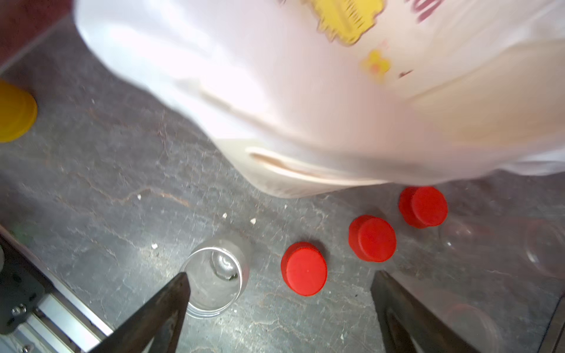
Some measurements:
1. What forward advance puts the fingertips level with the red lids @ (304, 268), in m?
I'd say 0.145 meters.
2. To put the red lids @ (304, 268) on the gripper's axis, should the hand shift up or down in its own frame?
Go down.
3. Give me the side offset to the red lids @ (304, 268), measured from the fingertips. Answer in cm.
It comes to 3.6 centimeters right.
